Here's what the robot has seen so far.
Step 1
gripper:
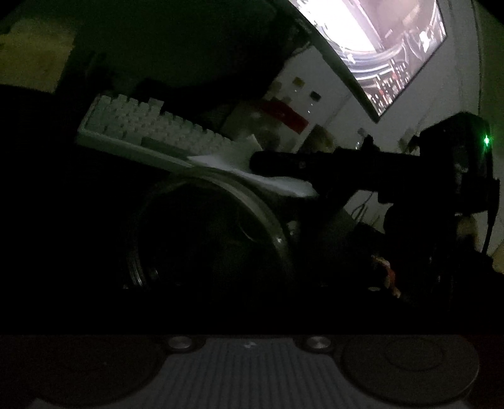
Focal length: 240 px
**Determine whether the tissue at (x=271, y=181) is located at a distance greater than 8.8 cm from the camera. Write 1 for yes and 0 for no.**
1

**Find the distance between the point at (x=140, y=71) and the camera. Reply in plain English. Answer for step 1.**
Close to 39.5 cm.

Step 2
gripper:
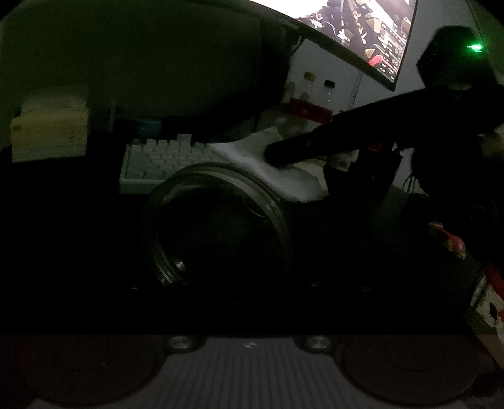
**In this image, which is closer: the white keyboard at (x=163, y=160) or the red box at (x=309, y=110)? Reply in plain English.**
Going with the white keyboard.

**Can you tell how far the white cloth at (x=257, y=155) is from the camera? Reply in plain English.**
Looks like 15.6 cm.

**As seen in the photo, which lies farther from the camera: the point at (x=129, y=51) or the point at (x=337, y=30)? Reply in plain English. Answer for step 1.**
The point at (x=129, y=51) lies farther out.

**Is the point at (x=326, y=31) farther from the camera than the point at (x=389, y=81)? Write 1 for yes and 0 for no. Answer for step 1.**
0

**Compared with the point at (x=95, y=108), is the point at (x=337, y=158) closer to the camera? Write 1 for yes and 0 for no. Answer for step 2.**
0

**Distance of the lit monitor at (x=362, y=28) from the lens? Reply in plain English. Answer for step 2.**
Estimated at 27.5 cm.

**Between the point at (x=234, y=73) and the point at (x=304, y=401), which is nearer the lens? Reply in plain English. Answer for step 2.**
The point at (x=304, y=401), it seems.

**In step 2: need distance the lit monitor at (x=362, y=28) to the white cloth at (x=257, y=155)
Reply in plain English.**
Close to 36.4 cm.

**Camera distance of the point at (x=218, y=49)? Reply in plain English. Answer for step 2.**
Approximately 44.4 cm.

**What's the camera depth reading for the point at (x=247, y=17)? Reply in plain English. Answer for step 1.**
Estimated at 39.4 cm.

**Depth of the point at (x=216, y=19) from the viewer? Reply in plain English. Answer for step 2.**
39.6 cm, roughly.

